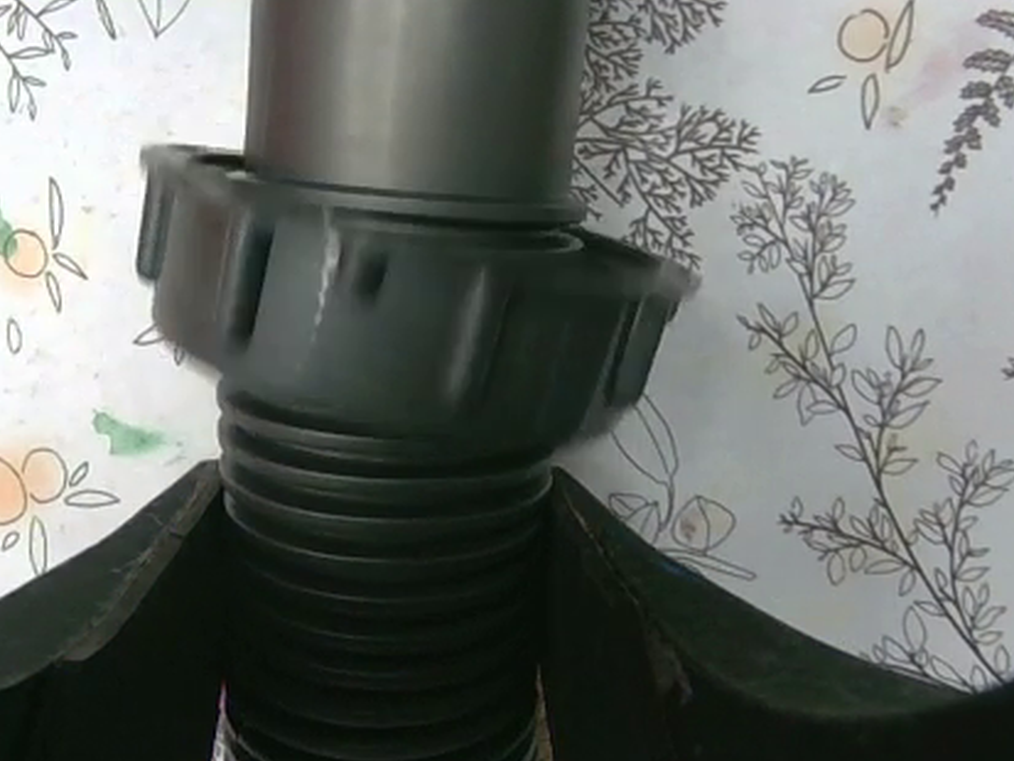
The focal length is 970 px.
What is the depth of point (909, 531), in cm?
15.0
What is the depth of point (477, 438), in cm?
10.3
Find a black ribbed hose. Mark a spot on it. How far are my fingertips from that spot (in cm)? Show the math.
Where the fingertips would meet: pixel (384, 486), depth ≈ 14.9 cm
Black ribbed hose: pixel (381, 673), depth ≈ 11.3 cm
Ahead = object depth - fingertip depth = 11.3 - 14.9 = -3.6 cm
Right of the fingertips ≈ 0.0 cm
Down from the fingertips ≈ 1.8 cm
Distance = √(ahead² + right² + down²) = √((-3.6)² + 0.0² + 1.8²) = 4.0 cm
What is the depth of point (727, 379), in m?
0.15
